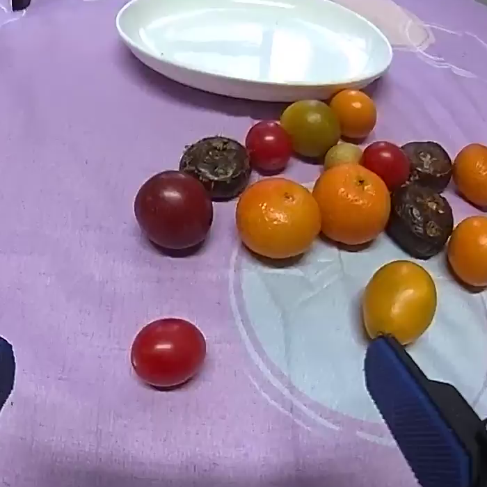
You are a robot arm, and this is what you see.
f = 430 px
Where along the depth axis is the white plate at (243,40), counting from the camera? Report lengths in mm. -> It's roughly 393 millimeters from the lens.
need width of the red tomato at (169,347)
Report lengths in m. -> About 0.030 meters.
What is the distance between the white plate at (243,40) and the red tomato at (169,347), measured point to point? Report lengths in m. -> About 0.331 meters.
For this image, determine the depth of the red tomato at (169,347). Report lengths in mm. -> 161 millimeters.
